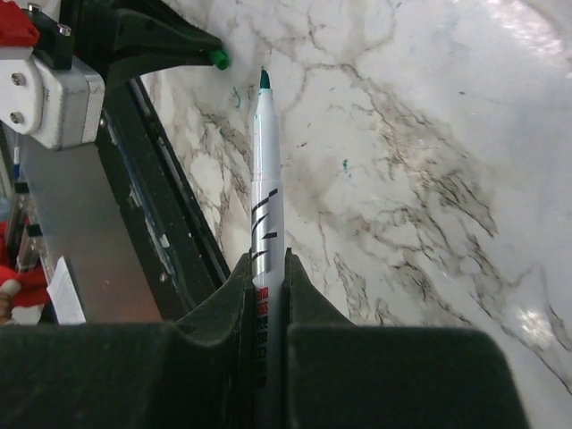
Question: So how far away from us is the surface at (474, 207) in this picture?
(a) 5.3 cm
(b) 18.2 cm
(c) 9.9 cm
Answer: b

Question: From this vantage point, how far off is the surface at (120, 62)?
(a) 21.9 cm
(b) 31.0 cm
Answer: a

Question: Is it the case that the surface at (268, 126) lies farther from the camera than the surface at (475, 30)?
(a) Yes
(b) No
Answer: b

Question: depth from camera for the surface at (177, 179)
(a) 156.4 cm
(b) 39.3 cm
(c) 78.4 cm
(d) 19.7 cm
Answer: b

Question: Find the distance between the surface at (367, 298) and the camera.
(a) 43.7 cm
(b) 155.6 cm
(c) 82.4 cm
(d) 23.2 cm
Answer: d

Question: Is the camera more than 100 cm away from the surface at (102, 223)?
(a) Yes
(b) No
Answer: b

